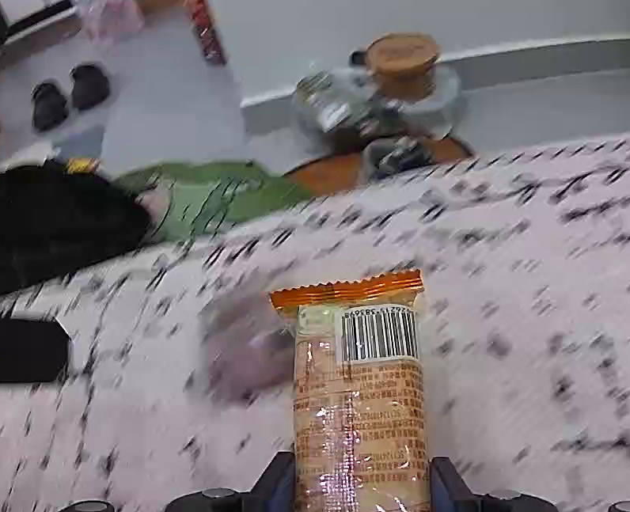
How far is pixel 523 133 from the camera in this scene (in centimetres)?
109.6

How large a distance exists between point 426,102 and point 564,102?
1.031 feet

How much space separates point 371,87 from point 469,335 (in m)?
0.965

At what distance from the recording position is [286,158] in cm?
119.9

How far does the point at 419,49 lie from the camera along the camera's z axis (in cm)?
107.0

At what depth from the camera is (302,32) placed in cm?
119.1

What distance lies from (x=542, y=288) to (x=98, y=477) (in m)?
0.198

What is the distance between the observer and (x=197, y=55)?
5.633ft

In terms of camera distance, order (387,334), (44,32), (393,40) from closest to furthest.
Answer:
(387,334) < (393,40) < (44,32)

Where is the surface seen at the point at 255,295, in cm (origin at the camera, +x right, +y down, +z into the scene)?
(-2.5, 1.6, 24.2)

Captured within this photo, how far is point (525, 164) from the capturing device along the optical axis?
0.274 meters

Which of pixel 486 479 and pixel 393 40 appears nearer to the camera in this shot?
pixel 486 479

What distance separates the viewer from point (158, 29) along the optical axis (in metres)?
2.018

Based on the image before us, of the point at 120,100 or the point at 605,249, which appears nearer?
the point at 605,249

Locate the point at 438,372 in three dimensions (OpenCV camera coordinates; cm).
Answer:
(4.3, 4.1, 20.2)

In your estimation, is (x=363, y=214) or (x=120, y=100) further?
(x=120, y=100)

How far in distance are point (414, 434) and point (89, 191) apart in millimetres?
1019

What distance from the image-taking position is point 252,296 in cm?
24.4

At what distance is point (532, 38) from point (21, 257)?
1.102 meters

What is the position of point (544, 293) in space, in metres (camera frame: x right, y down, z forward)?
(0.090, 0.014, 0.220)

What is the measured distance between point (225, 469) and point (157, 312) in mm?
96

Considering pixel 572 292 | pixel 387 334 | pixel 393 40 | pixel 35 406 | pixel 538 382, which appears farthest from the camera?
pixel 393 40

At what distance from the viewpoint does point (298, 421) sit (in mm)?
143
